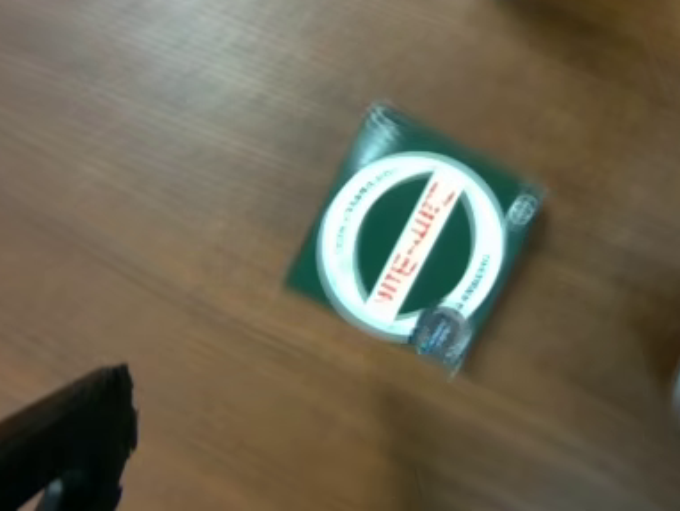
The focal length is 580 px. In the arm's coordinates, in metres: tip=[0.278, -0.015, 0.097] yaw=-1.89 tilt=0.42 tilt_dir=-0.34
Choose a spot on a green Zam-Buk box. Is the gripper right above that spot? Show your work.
Green Zam-Buk box: at (417, 237)
Spot straight below the gripper: (410, 290)
Gap right in the image ≈ 0.002 m
Gap up in the image ≈ 0.016 m
Image right, in the arm's axes = (cos(yaw), sin(yaw)) = (cos(-1.89), sin(-1.89)) = (-0.314, -0.949)
Image up, in the arm's axes = (-sin(yaw), cos(yaw)) = (0.949, -0.314)
Move = gap right × image right + gap up × image up = 0.002 × (-0.314, -0.949) + 0.016 × (0.949, -0.314) = (0.015, -0.007) m
Goal = tip + move = (0.278, -0.015) + (0.015, -0.007) = (0.293, -0.022) m
Length of the move = √(0.015² + (-0.007)²) = 0.017 m
Lined up (within 0.02 m)? 0.017 < 0.02, so yes
